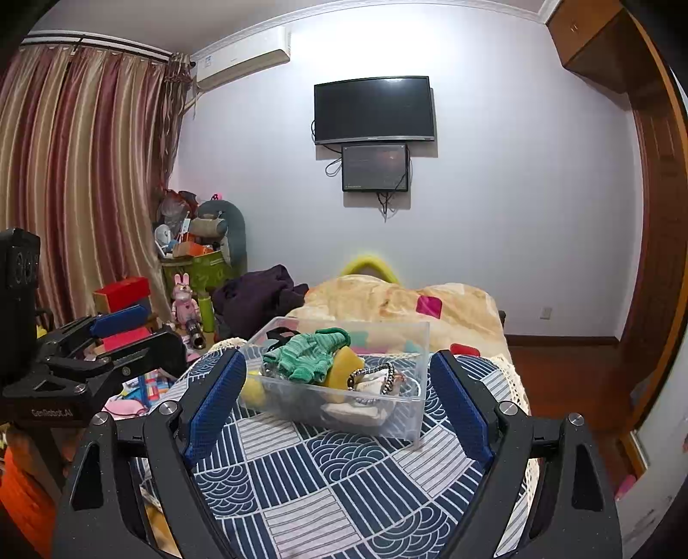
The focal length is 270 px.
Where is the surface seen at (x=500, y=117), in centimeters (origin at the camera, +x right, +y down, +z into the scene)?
(102.1, -104.3, 116.6)

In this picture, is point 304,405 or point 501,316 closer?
point 304,405

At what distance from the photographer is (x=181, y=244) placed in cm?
153.5

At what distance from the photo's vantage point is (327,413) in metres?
0.285

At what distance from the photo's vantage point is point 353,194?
1.607m

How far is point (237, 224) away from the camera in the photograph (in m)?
1.792

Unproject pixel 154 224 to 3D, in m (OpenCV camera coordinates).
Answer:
(-1.457, -0.489, 1.730)

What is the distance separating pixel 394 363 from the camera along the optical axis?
0.411 meters

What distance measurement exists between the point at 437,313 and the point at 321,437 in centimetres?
62.8

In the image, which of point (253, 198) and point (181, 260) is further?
point (253, 198)

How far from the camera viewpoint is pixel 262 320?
85.3cm

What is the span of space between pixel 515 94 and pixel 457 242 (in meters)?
1.131

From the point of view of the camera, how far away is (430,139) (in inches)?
51.43

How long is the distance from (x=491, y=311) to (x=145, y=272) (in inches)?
80.56

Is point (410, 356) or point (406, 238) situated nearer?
point (410, 356)

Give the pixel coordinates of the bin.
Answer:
(344, 387)

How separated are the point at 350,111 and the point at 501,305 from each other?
1581 millimetres

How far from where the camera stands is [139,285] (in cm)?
101.6
